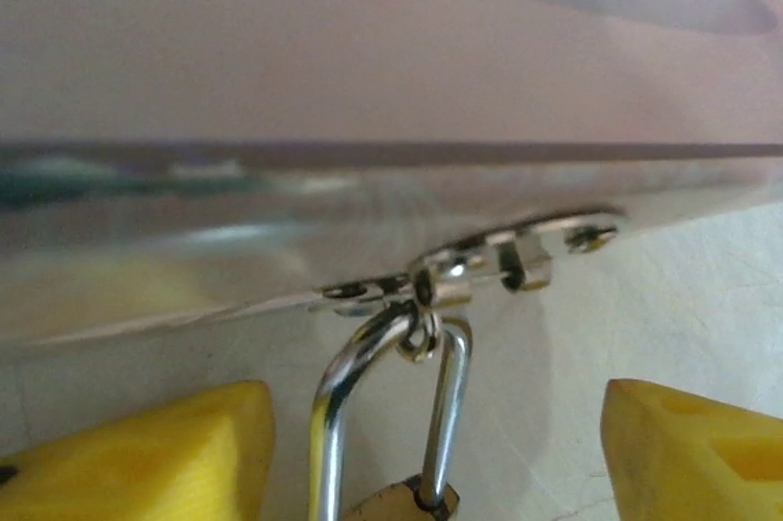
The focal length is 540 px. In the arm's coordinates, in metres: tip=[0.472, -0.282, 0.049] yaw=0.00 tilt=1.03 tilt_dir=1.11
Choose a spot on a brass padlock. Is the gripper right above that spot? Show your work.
Brass padlock: pixel (399, 510)
Going straight down, the gripper lands at: (363, 416)
Gap right in the picture ~ -0.004 m
Gap up in the picture ~ -0.016 m
Picture right, in the arm's axes = (cos(yaw), sin(yaw)) = (cos(0.00), sin(0.00)) = (1.000, 0.000)
Picture up, in the arm's axes = (-sin(yaw), cos(yaw)) = (0.000, 1.000)
Move = gap right * picture right + gap up * picture up = -0.004 * (1.000, 0.000) + (-0.016) * (0.000, 1.000) = (-0.004, -0.016) m
New position = tip + move = (0.472, -0.282) + (-0.004, -0.016) = (0.468, -0.298) m
Length of the move = sqrt((-0.004)**2 + (-0.016)**2) = 0.016 m
Lined up (within 0.02 m)? 0.016 < 0.02, so yes
